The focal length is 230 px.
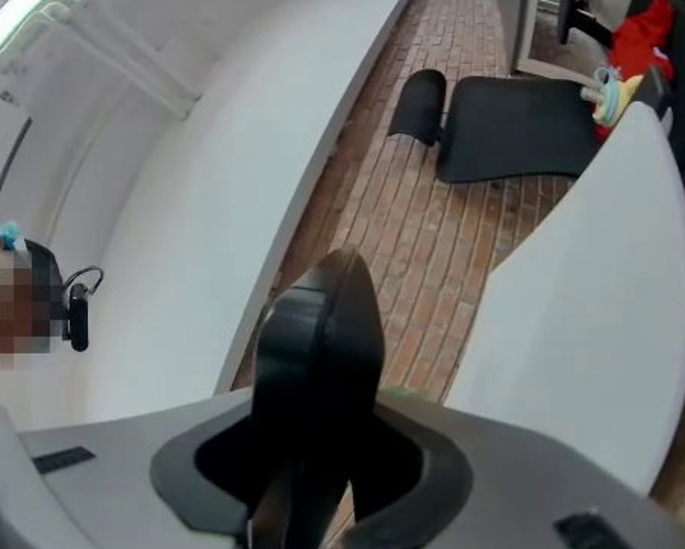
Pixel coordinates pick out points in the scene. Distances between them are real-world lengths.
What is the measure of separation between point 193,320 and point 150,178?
4.053 feet

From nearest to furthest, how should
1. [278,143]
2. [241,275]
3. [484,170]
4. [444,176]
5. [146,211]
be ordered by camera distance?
1. [484,170]
2. [444,176]
3. [241,275]
4. [278,143]
5. [146,211]

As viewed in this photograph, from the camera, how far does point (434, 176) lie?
2.490 feet

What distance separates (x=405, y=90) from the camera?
2.273ft

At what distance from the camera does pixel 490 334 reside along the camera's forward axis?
450 millimetres

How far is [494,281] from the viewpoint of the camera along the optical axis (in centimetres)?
55.3

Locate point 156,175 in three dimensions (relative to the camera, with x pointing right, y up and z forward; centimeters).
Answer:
(-123.7, 68.7, 119.8)

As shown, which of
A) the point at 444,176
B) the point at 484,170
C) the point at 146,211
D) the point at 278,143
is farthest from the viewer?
the point at 146,211

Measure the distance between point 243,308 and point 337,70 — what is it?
3.667 ft

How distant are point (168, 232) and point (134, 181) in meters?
0.99

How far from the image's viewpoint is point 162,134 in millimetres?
1371

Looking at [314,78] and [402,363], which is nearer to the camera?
[402,363]

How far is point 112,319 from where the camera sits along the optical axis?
101.5 cm

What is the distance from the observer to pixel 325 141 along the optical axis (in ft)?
2.69

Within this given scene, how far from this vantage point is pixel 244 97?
1.06 m

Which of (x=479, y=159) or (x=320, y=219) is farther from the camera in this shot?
(x=320, y=219)

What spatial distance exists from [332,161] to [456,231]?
0.56m

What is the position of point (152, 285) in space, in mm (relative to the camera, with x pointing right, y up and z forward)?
(-936, -55, 918)

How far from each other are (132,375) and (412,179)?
61.90 inches

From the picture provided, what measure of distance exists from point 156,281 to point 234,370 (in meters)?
0.62

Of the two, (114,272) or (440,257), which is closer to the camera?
(440,257)

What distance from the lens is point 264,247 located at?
74.3 centimetres

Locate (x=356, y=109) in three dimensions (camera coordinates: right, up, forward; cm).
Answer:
(8.2, 75.5, 93.8)
